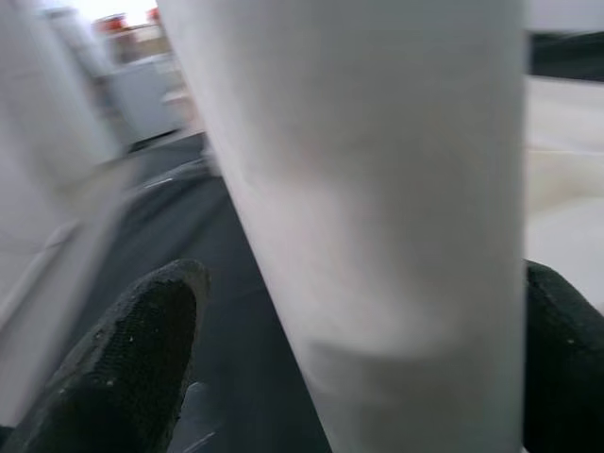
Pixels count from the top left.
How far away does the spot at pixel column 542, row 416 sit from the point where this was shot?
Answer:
6.4cm
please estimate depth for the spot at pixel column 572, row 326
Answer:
6.2cm
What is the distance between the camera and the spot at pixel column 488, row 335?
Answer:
6.2cm
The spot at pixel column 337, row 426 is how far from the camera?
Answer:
7.8cm
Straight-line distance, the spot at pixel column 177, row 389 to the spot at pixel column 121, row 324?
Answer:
1.8cm
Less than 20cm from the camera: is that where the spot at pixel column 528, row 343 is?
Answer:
yes
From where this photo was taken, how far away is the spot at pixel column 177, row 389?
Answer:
7.5cm
